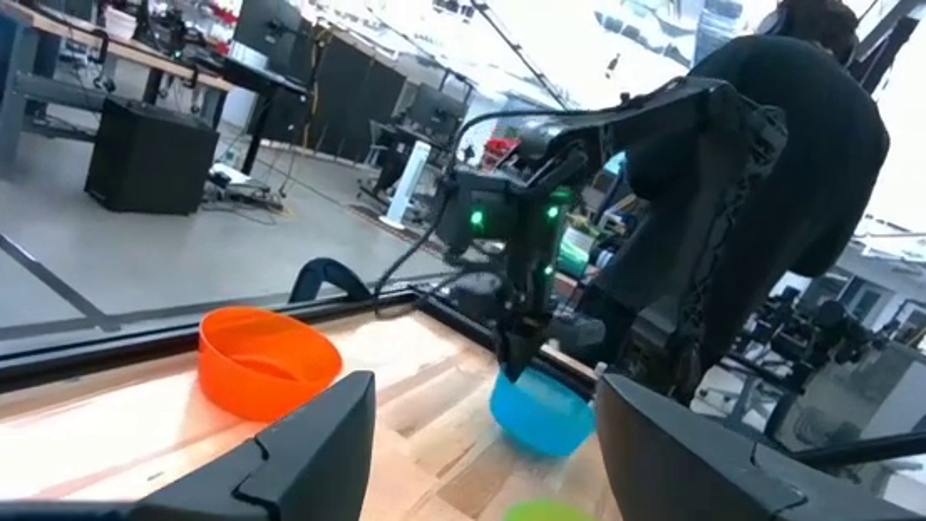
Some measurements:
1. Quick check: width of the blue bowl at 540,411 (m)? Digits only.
0.106
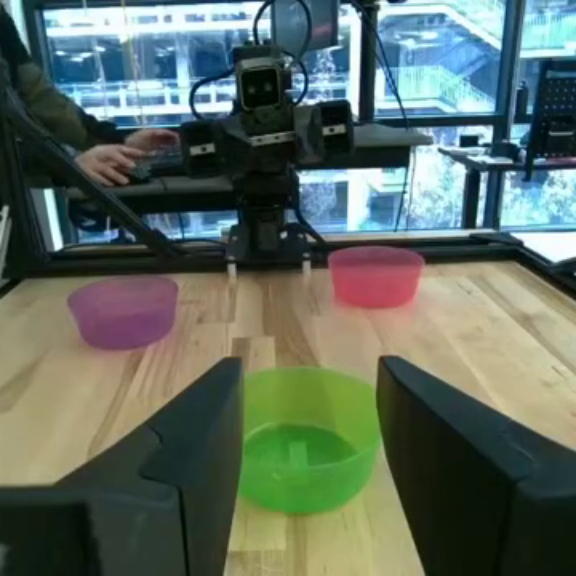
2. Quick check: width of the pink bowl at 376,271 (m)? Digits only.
0.101
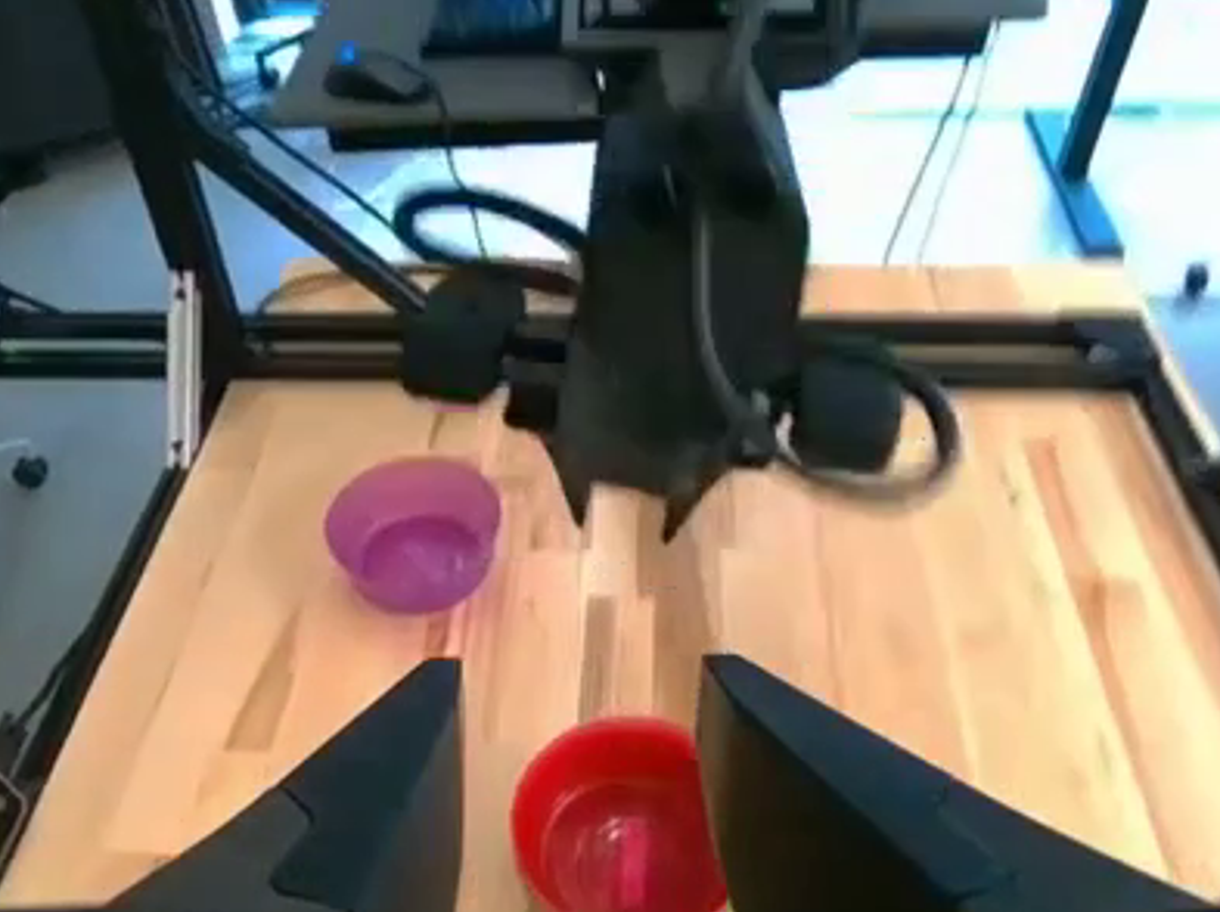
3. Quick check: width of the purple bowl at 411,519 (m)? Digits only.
0.117
